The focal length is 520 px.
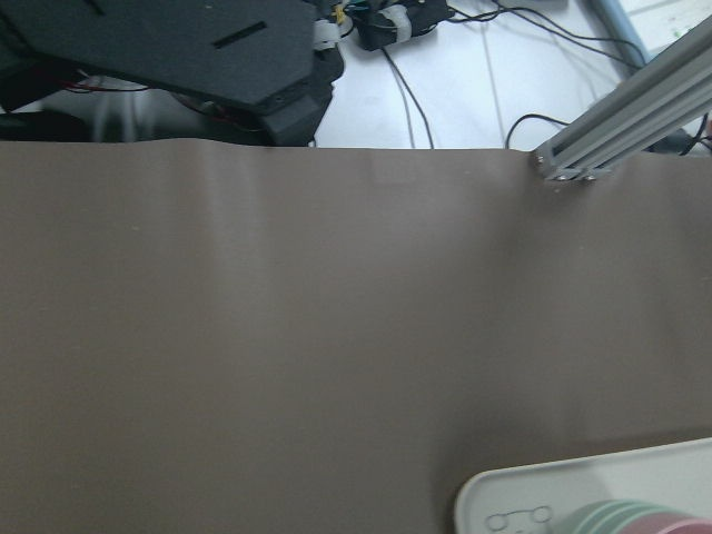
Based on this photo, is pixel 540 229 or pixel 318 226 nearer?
pixel 318 226

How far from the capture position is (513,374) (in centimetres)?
44.8

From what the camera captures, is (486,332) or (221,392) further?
(486,332)

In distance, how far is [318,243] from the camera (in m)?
0.430

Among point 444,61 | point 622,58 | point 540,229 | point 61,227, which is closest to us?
point 61,227

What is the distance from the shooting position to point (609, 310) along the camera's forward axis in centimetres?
48.8

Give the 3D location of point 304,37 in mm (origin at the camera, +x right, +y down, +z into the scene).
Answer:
(-45, -200, 443)

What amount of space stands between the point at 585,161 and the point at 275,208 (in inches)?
10.91

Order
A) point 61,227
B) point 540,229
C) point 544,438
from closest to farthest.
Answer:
point 61,227
point 544,438
point 540,229

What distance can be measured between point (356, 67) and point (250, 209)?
26.8cm

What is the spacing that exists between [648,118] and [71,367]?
18.09 inches

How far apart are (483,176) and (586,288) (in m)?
0.144

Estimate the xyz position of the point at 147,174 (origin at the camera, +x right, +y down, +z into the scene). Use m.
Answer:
(-0.164, -0.075, 0.406)

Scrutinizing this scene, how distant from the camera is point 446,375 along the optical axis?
0.433 meters

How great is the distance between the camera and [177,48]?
405 millimetres

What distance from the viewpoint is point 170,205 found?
40.5cm

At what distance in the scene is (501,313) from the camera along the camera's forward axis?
0.459 m

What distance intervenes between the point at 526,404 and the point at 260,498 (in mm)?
232

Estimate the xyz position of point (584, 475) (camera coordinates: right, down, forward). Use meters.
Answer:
(0.194, 0.175, 0.440)

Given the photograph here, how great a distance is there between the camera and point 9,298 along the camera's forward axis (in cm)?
36.3

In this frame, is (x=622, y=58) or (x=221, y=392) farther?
(x=622, y=58)

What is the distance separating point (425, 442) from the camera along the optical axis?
0.415 m

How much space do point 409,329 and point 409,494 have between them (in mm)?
128
